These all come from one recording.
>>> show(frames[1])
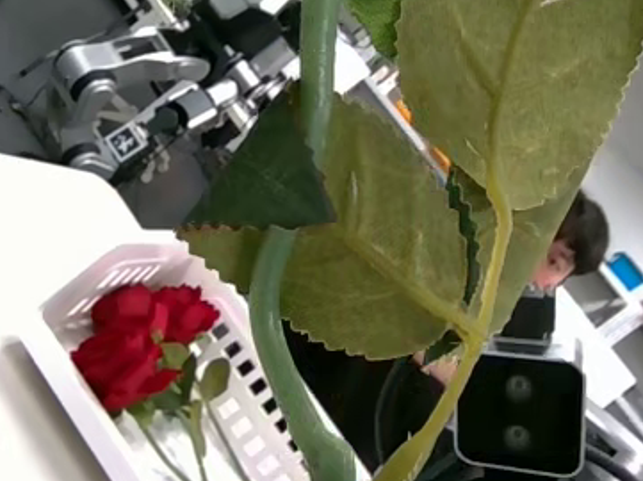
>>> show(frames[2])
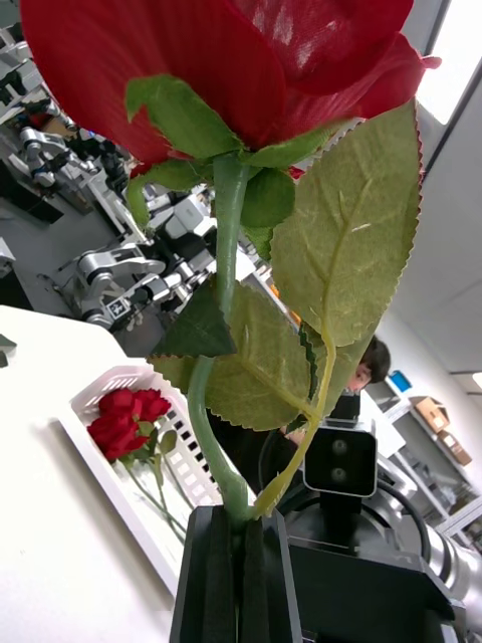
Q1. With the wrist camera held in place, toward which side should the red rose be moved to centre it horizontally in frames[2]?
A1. Right

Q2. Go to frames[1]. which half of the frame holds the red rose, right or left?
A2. Left

